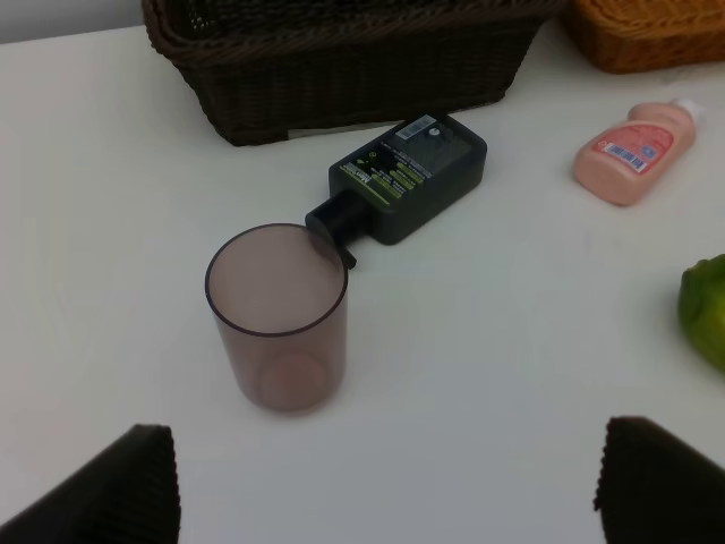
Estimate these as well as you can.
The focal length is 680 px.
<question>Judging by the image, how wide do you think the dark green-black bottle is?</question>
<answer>Something like 6.8 cm.</answer>
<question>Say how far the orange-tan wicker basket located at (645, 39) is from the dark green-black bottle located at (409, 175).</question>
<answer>Just about 23.5 cm.</answer>
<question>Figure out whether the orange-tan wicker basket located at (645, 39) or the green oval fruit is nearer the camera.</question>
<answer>The green oval fruit is closer.</answer>
